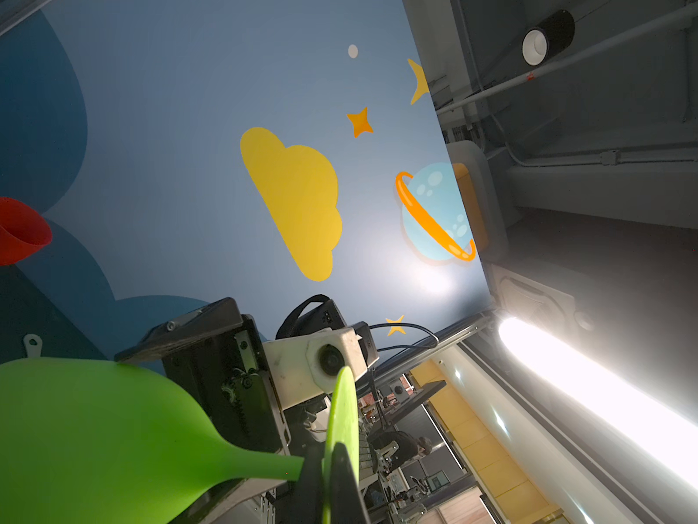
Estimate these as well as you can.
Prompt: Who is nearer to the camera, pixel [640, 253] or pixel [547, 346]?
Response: Pixel [547, 346]

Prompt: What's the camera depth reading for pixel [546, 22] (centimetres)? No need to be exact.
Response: About 167 centimeters

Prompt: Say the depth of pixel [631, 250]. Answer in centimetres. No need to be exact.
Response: About 254 centimeters

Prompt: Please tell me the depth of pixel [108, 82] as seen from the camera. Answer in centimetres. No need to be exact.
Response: About 55 centimeters

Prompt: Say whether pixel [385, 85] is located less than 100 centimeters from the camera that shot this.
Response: Yes

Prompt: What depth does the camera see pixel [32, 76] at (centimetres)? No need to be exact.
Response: About 52 centimeters

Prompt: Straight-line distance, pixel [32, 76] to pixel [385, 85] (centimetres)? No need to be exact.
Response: About 67 centimeters

